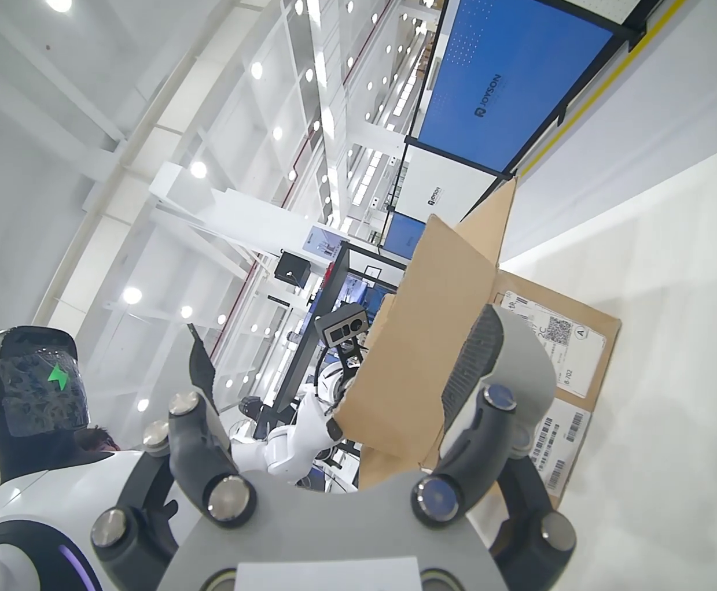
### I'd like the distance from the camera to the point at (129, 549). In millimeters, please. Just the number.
57

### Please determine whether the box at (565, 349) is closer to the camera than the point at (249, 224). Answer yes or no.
Yes

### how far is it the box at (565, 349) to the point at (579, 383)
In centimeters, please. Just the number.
4.0

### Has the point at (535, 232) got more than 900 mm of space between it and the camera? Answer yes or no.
Yes

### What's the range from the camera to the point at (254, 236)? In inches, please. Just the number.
157.0

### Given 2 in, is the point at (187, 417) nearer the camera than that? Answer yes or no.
No

